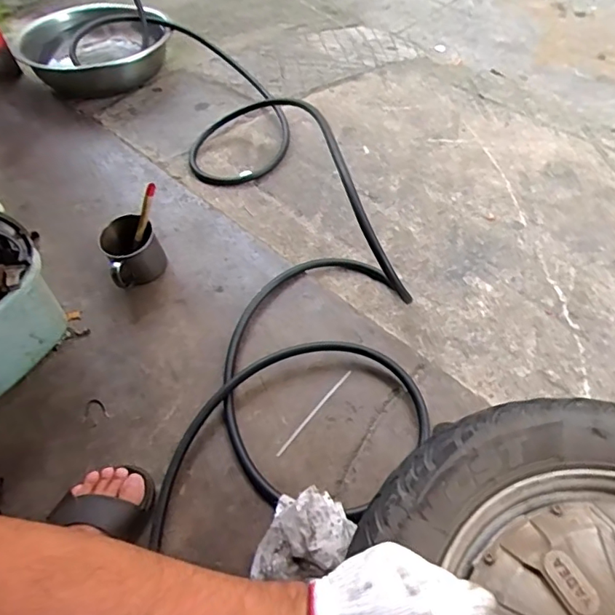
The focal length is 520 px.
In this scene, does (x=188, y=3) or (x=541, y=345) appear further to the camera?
(x=188, y=3)

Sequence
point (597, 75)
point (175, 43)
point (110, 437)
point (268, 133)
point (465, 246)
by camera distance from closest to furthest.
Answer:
point (110, 437), point (465, 246), point (268, 133), point (175, 43), point (597, 75)

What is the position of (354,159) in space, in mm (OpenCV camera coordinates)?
(97, -309, 1077)

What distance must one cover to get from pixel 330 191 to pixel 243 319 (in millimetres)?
354

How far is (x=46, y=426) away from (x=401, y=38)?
1.511 metres

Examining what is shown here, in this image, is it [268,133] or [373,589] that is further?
[268,133]

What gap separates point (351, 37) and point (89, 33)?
2.492ft

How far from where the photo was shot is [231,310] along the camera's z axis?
2.694ft

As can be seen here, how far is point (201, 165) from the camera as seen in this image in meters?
1.046

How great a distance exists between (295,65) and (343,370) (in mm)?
909

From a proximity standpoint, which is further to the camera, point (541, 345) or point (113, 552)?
point (541, 345)

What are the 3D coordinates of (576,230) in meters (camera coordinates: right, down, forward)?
(0.498, -0.143, 0.960)

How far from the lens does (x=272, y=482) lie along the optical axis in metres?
0.679

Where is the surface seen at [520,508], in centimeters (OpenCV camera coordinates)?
(17.4, 16.5, 43.1)

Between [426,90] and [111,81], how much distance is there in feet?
2.550

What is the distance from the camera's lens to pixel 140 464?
2.303ft

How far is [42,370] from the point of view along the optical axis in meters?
0.804

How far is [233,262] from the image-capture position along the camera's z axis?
89.5cm

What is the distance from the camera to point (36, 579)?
0.278 metres

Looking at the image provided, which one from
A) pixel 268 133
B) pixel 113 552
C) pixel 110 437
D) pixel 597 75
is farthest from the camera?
pixel 597 75

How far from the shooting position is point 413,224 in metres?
0.957

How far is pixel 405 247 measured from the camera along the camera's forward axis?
91.8 cm

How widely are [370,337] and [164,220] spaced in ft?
1.476
